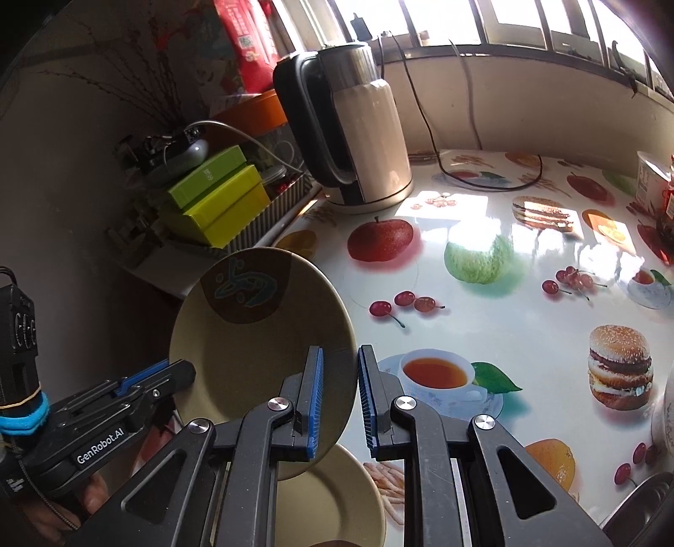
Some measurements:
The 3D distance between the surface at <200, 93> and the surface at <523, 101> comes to 68 cm.
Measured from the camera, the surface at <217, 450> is 6 cm away.
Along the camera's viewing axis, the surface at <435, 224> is 29 cm out.
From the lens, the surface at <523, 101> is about 30 cm away.
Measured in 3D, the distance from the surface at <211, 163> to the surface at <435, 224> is 36 cm.
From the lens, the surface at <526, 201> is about 27 cm away.
